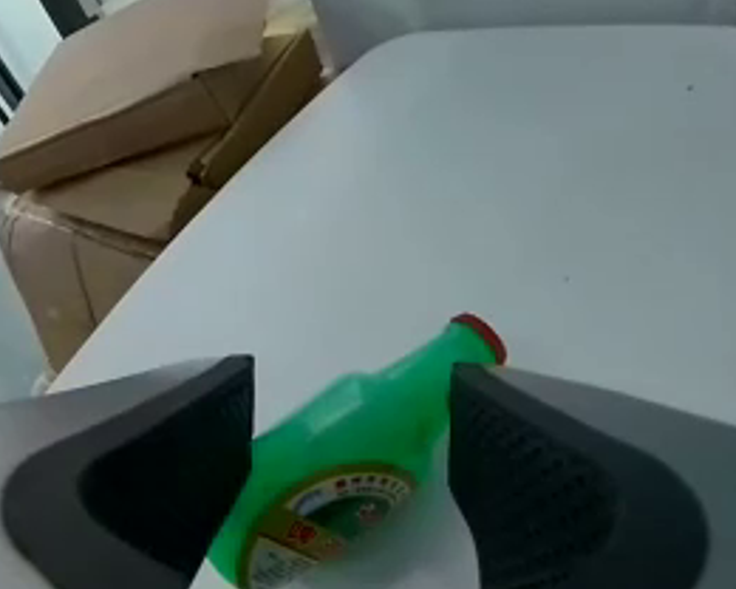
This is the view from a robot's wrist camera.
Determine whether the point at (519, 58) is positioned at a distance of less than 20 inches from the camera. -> yes
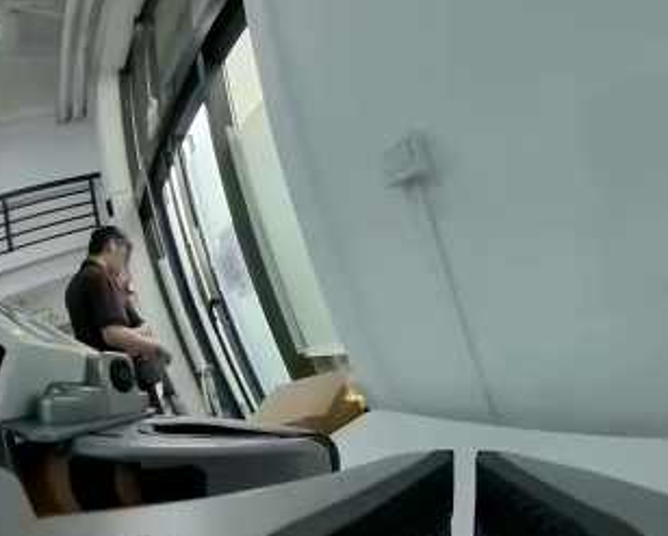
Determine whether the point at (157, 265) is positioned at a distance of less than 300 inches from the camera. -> yes
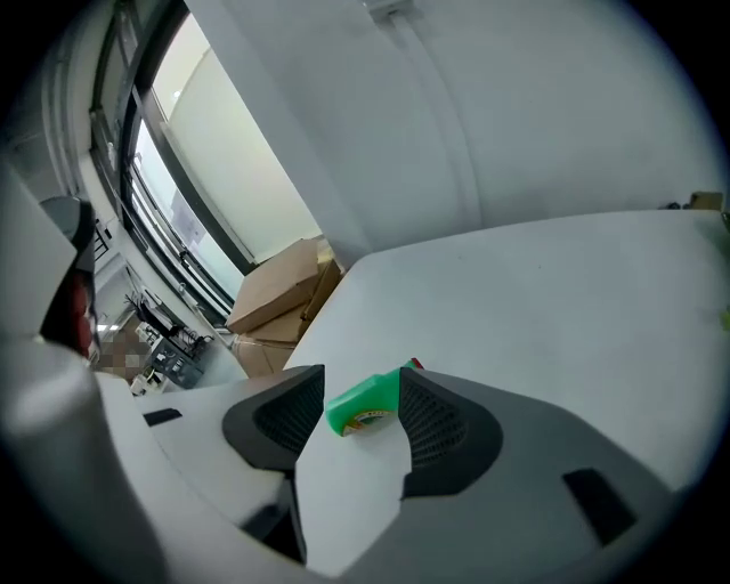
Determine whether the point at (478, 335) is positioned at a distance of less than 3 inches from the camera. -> no
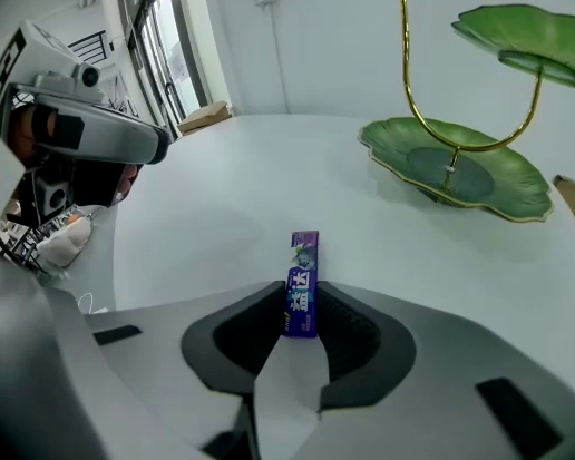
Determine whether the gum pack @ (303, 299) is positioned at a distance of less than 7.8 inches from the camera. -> yes
